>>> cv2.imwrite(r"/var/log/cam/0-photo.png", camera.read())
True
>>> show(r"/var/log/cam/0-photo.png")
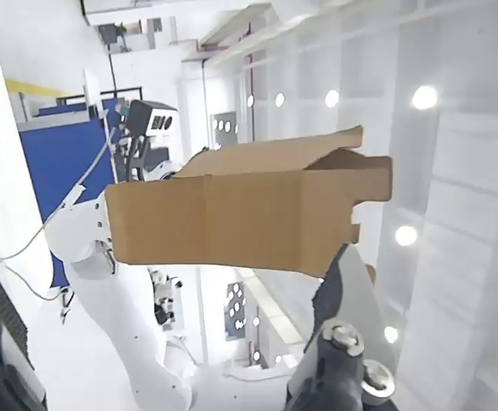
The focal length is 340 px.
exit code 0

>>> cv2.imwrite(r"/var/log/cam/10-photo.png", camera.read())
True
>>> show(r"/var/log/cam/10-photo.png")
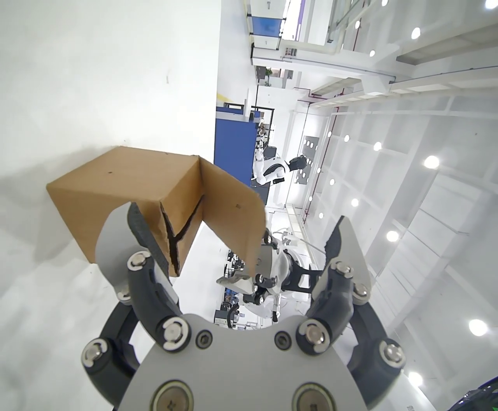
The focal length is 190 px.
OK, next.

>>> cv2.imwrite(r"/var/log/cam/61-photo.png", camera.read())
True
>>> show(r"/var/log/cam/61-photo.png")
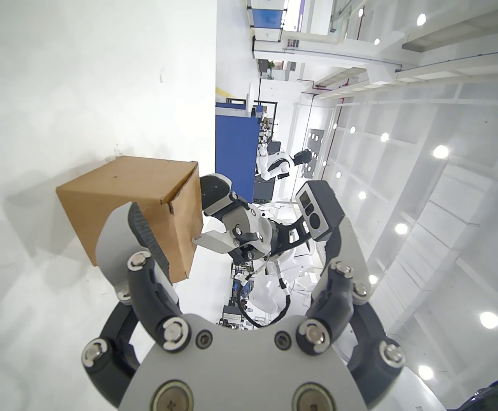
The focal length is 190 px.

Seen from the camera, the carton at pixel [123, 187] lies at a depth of 0.14 m.
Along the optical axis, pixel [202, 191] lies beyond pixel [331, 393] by 0.20 m.
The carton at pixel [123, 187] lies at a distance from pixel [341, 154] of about 7.61 m.
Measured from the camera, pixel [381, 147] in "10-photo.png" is 4.97 m away.
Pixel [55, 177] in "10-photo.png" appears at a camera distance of 0.12 m.
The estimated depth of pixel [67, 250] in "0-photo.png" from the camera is 0.39 m.
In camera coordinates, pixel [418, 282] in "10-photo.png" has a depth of 3.80 m.
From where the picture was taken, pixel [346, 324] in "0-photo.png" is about 0.10 m away.
